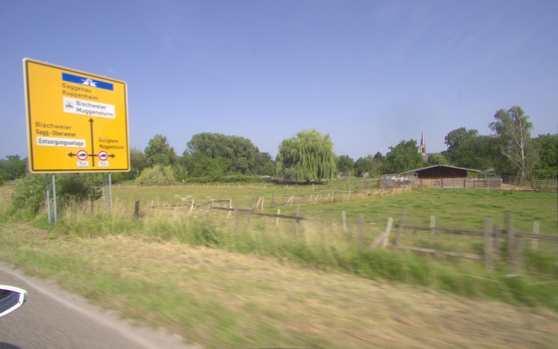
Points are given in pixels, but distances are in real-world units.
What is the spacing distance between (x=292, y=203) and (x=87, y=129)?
18.2 meters

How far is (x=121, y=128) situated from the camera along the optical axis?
11120mm

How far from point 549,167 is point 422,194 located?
168 ft

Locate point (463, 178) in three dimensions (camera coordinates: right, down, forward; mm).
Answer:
(32451, -226, 50123)

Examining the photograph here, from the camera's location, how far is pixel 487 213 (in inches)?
884

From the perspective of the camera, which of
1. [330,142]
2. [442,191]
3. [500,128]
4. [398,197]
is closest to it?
[398,197]

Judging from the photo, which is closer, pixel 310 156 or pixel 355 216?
pixel 355 216

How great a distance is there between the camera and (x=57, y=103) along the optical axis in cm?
941

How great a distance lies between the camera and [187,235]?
8.34m

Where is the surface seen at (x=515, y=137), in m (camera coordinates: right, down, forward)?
(42.16, -7.29, 50.98)

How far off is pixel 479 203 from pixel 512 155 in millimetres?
34497

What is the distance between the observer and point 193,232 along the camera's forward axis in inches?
331

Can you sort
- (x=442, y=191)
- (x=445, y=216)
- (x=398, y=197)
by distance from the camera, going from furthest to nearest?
(x=442, y=191), (x=398, y=197), (x=445, y=216)

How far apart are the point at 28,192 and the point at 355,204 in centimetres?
2491

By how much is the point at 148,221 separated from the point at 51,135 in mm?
4137

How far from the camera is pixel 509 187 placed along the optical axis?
4435 cm

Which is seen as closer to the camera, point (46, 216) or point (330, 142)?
point (46, 216)

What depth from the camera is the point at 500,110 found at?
54.6m

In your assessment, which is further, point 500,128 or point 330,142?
point 330,142

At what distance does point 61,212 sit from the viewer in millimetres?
11538

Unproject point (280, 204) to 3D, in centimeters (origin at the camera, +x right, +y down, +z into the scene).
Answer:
(12, 244, 2994)

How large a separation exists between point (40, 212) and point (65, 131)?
3.96 metres

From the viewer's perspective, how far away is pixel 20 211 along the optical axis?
12.0 meters
